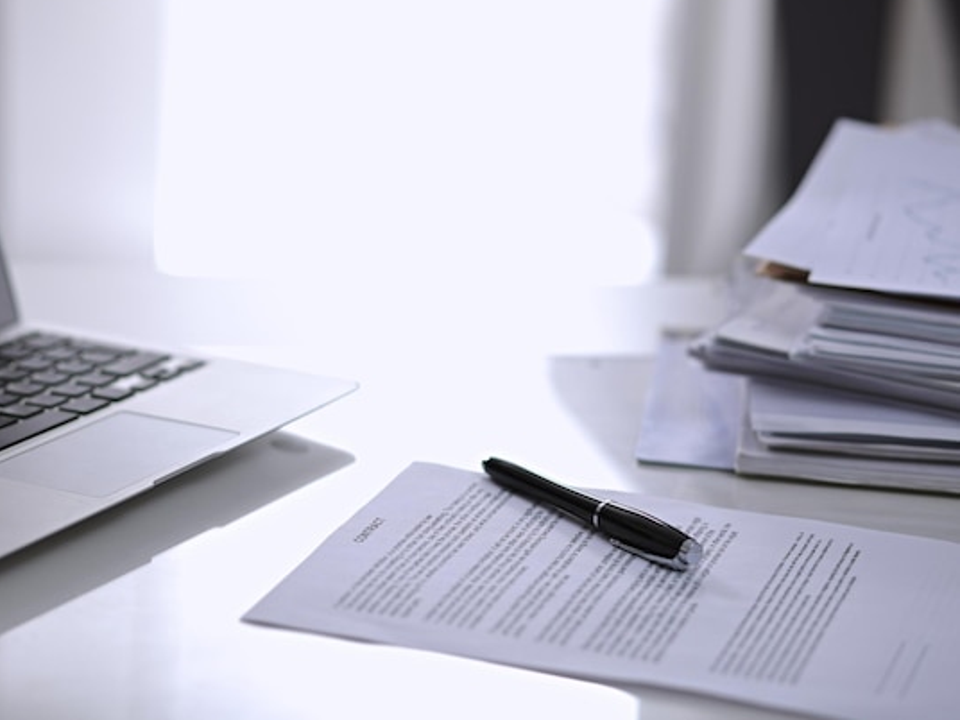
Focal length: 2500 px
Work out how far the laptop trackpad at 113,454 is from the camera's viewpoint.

1.293 m, roughly.

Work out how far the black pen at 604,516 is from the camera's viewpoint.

1.228 m, roughly.

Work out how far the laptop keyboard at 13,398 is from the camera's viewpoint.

1.368 m, roughly.

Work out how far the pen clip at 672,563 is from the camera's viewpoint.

1.194 m, roughly.

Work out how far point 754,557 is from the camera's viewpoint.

1.216 m, roughly.

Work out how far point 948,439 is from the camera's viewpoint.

1.350 m, roughly.

